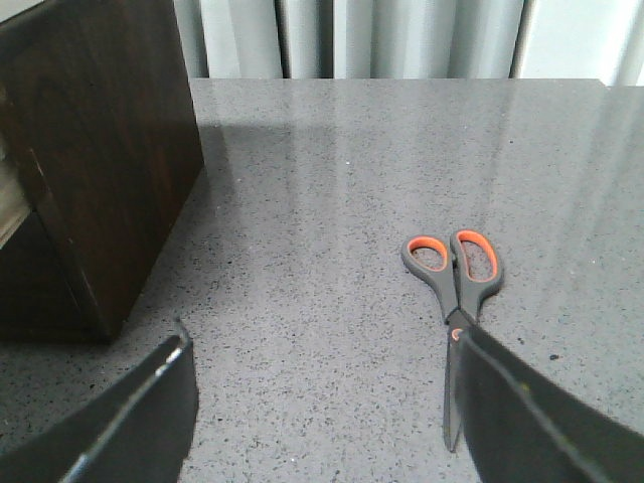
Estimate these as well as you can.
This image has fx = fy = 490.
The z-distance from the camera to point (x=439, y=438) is 28.6 cm.
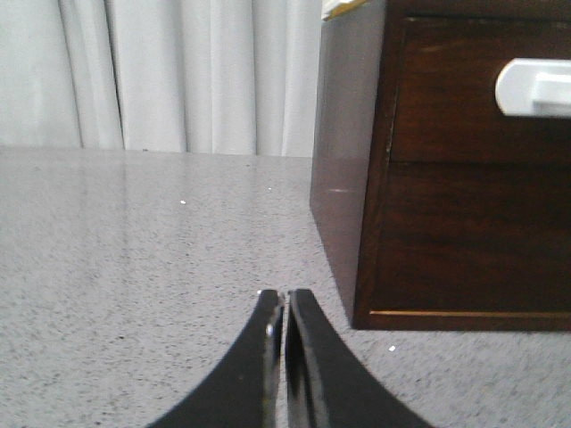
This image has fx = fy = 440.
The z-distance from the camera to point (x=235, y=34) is 69.8 cm.
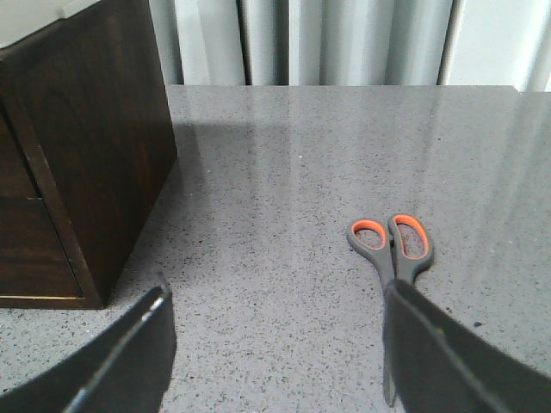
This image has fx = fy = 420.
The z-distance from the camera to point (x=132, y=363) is 8.5 cm.
